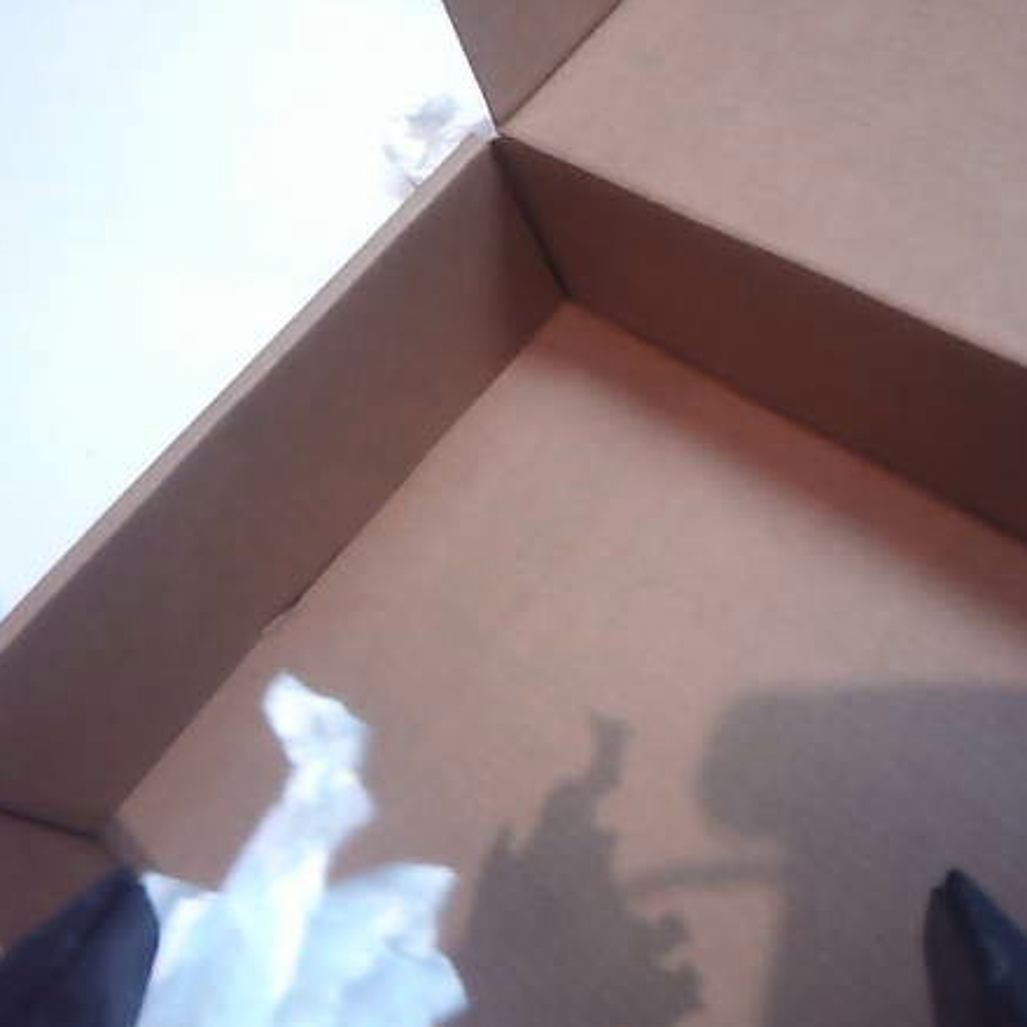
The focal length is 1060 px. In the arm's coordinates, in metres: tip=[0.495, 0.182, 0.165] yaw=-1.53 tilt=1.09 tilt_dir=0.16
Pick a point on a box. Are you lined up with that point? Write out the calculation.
Box: at (811, 486)
Spot straight below the gripper: (748, 1023)
Error right in the picture ≈ 0.019 m
Error up in the picture ≈ 0.113 m
Picture right, in the arm's axes = (cos(yaw), sin(yaw)) = (cos(-1.53), sin(-1.53)) = (0.041, -0.999)
Picture up, in the arm's axes = (-sin(yaw), cos(yaw)) = (0.999, 0.041)
Move = error right · picture right + error up · picture up = 0.019 · (0.041, -0.999) + 0.113 · (0.999, 0.041) = (0.114, -0.014) m
Goal = tip + move = (0.495, 0.182) + (0.114, -0.014) = (0.609, 0.168) m
Distance to move = √(0.114² + (-0.014)²) = 0.115 m
Lined up (within 0.02 m)? 0.115 ≥ 0.02, so no
